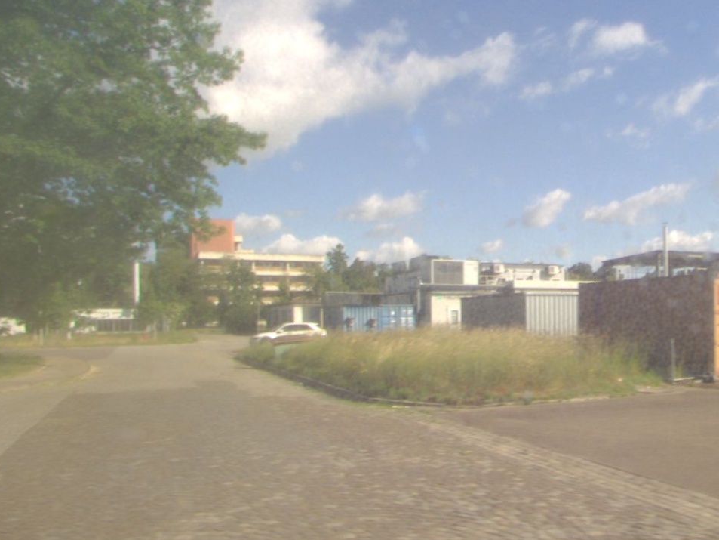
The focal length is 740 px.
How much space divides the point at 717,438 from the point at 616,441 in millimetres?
1342

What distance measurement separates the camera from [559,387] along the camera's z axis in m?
14.4

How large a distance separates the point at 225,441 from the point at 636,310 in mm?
13217

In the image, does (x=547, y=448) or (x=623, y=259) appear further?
(x=623, y=259)

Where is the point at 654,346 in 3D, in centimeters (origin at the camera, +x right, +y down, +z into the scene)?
(780, 191, 1859)

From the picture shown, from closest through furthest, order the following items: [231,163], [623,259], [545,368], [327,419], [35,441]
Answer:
[35,441]
[327,419]
[545,368]
[231,163]
[623,259]

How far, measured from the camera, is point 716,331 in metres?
16.4

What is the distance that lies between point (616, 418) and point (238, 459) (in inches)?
237

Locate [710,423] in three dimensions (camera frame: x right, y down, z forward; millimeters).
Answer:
(5242, 2197, 10285)

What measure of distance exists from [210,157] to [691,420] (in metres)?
19.1

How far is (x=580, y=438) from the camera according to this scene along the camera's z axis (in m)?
9.59

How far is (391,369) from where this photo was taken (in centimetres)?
1683

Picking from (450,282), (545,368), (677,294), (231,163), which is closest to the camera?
(545,368)

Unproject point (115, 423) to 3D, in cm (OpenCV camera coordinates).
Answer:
(-367, 230, 1225)

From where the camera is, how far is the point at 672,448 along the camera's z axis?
8.41m

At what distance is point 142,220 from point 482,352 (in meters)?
18.2

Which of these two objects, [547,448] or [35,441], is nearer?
[547,448]

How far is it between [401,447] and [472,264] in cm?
4183

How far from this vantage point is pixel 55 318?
34852mm

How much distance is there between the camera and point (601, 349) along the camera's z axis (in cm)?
1661

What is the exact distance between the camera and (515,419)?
38.9 feet

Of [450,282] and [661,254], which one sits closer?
[450,282]

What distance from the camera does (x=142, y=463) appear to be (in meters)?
8.65
